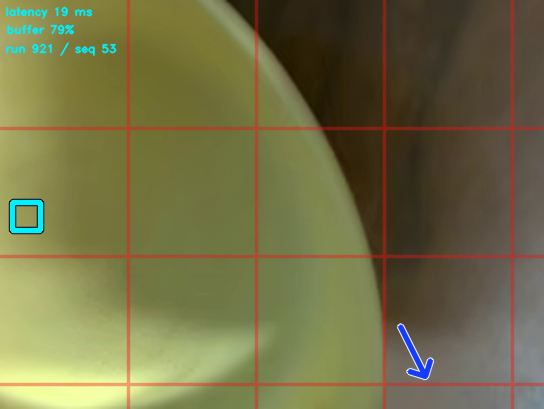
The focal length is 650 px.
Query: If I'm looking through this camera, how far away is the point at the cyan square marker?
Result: The camera's distance to the point at the cyan square marker comes out to 12.2 cm.
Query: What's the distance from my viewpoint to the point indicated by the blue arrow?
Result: The point indicated by the blue arrow lies at roughly 11.9 cm from the camera.
